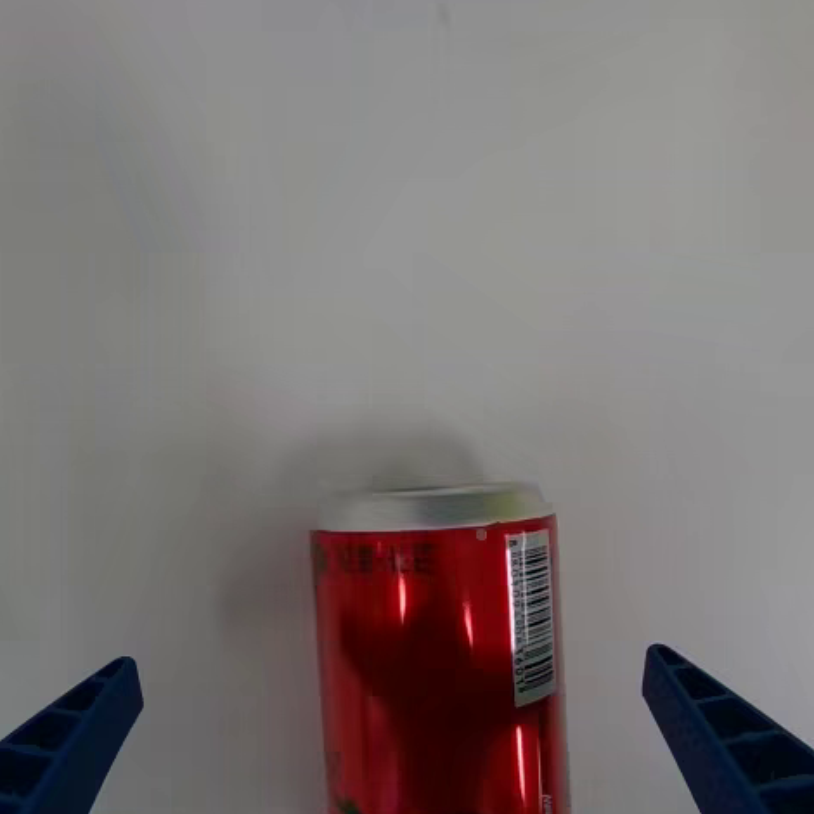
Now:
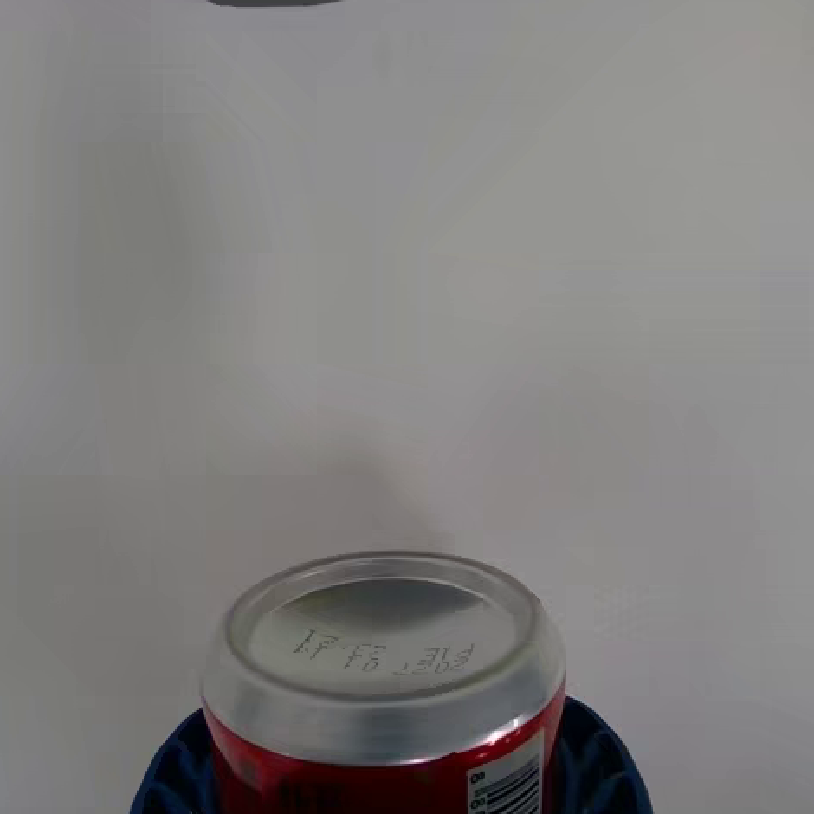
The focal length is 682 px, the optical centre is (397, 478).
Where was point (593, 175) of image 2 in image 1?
[630, 178]
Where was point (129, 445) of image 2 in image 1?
[127, 378]
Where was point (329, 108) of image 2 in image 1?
[383, 61]
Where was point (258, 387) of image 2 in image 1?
[275, 336]
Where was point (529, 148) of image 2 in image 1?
[573, 139]
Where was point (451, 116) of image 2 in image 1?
[502, 93]
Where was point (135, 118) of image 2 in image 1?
[178, 31]
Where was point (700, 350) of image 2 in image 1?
[710, 365]
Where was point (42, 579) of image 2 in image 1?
[12, 510]
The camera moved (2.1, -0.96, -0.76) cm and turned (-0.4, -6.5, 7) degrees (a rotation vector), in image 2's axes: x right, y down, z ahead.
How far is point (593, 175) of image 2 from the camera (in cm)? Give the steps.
Match in image 1: (630, 178)
Lens distortion: small
Without the rotation = (630, 178) rotated by (0.4, 6.5, -7) degrees = (680, 127)
Disparity in x = 680 - 593 = 87 px
Pixels from centre = 680 - 397 = 283 px
Depth = (focal length × move right - pixels from centre × move ahead) / disparity = (682 × 2.1 - 283 × (-0.76)) / 87 = (1432.2 - (-215.08)) / 87 = 1647.28 / 87 = 18.9 cm
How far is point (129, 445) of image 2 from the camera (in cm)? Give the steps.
Match in image 1: (127, 378)
Lens distortion: small
Without the rotation = (127, 378) rotated by (0.4, 6.5, -7) degrees = (203, 405)
Disparity in x = 203 - 129 = 74 px
Pixels from centre = 203 - 397 = -194 px
Depth = (focal length × move right - pixels from centre × move ahead) / disparity = (682 × 2.1 - (-194) × (-0.76)) / 74 = (1432.2 - 147.44) / 74 = 1284.76 / 74 = 17.4 cm
